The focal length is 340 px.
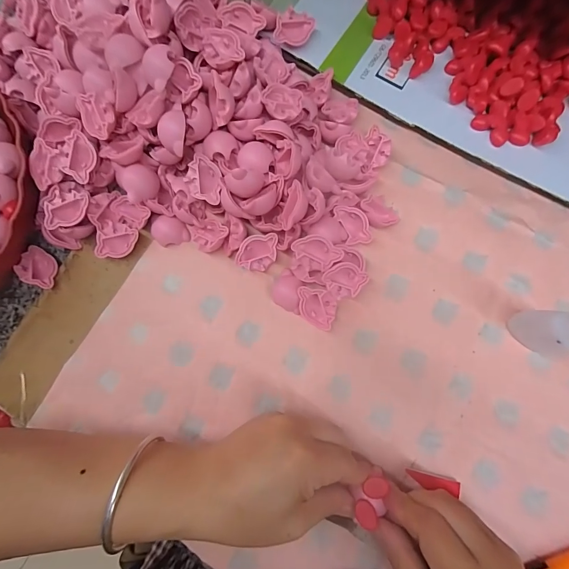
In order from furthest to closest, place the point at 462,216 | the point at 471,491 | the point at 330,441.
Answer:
the point at 462,216, the point at 471,491, the point at 330,441

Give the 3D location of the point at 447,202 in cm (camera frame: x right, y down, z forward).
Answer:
(13.7, -6.9, 28.3)

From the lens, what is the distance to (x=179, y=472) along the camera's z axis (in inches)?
7.78

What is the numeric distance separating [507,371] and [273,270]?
0.199 metres

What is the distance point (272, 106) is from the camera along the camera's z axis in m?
0.243

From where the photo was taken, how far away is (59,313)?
28.1 centimetres

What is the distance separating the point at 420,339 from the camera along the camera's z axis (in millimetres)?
265

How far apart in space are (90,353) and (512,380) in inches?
13.03

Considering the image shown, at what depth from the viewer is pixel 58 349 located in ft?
0.886

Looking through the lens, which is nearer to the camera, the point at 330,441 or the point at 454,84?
the point at 330,441

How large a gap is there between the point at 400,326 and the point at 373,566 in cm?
17.2

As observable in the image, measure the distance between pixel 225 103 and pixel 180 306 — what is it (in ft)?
0.515

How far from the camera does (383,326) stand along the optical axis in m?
0.267

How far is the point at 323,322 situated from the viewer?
0.861ft

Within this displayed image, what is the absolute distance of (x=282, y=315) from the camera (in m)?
0.271

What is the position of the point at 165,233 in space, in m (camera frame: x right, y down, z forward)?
(-0.098, -0.042, 0.278)

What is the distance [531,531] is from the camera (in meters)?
0.240

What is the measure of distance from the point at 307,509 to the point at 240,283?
0.536ft

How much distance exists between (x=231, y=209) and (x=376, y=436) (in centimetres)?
20.2

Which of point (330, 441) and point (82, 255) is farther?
point (82, 255)

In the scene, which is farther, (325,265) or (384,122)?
(384,122)

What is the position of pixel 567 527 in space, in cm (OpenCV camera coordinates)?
(20.1, 17.2, 24.0)

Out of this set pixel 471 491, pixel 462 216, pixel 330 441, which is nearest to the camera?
pixel 330 441
